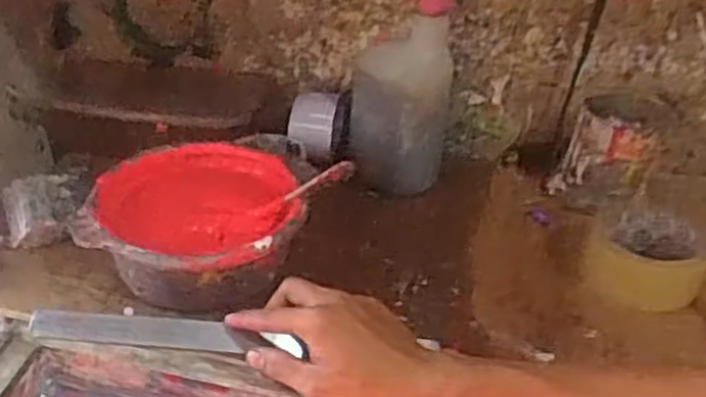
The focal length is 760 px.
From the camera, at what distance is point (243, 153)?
753mm

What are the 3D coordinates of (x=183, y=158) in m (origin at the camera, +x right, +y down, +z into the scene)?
(-0.169, -0.040, 0.743)

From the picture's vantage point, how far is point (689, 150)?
34.81 inches

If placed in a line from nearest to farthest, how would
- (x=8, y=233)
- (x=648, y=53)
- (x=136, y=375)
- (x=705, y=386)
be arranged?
(x=705, y=386)
(x=136, y=375)
(x=8, y=233)
(x=648, y=53)

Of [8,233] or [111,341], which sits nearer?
[111,341]

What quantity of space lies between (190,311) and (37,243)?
0.616 feet

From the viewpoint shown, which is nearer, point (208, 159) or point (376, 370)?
point (376, 370)

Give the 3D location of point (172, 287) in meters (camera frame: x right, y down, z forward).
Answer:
(-0.161, 0.078, 0.659)

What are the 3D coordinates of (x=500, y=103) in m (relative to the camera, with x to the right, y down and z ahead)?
(0.146, -0.099, 0.887)

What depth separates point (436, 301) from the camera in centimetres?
69.9

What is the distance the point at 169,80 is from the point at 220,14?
0.10 meters

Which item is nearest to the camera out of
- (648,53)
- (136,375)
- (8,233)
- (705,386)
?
(705,386)

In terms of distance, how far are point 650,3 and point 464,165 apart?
23.0 cm

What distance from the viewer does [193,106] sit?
93.0 centimetres

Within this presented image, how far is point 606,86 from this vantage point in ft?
2.82

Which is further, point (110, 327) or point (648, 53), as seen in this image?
point (648, 53)

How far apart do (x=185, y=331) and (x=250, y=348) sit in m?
0.06

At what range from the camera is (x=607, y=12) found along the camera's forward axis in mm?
827

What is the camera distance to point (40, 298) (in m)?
0.66

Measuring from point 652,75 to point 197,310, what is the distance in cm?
50.6

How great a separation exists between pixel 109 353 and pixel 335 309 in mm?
178

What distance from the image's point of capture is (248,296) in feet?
2.23

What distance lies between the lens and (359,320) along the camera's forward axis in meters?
0.53
